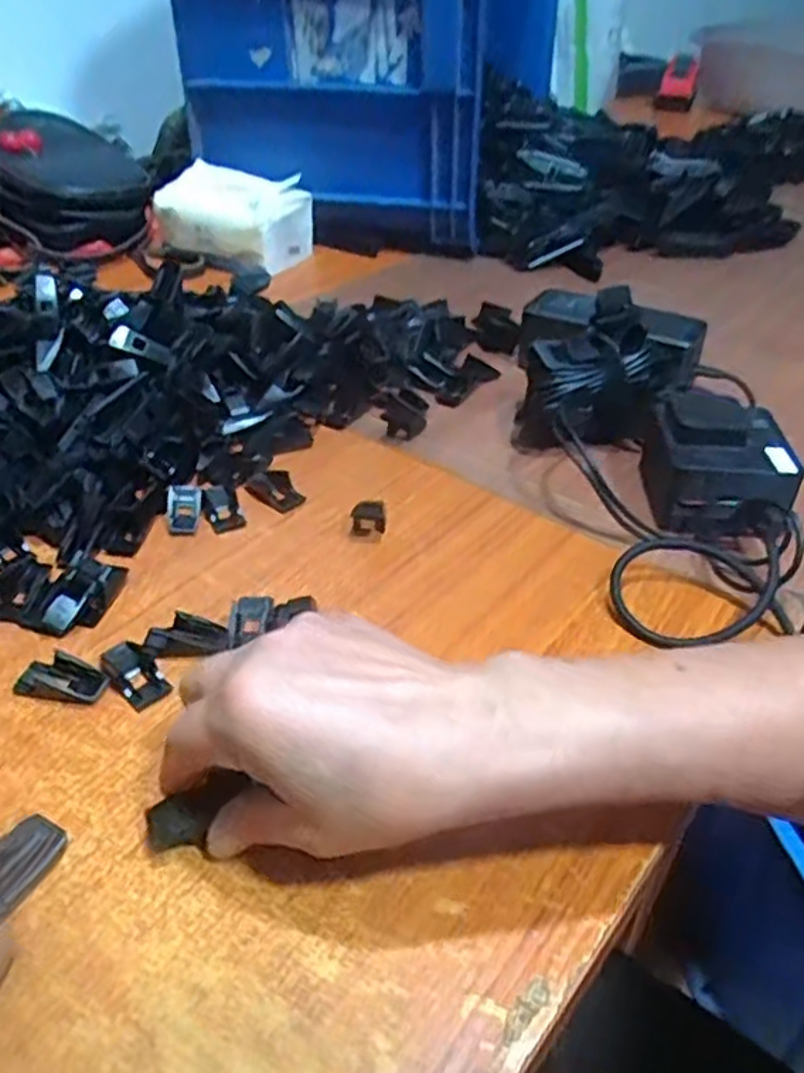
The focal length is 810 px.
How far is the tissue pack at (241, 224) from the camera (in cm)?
81.8
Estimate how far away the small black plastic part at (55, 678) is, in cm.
37.4
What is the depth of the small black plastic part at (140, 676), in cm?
38.2
